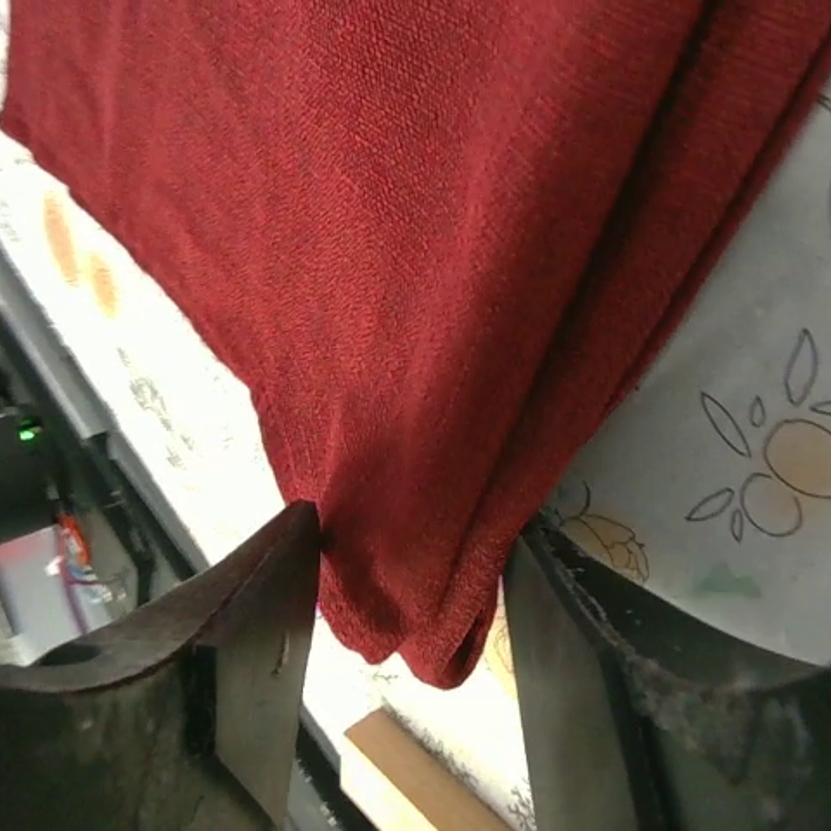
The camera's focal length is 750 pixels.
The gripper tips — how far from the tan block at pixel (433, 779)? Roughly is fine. 9cm
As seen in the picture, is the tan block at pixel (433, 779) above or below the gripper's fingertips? Below
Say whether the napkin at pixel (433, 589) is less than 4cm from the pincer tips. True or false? True
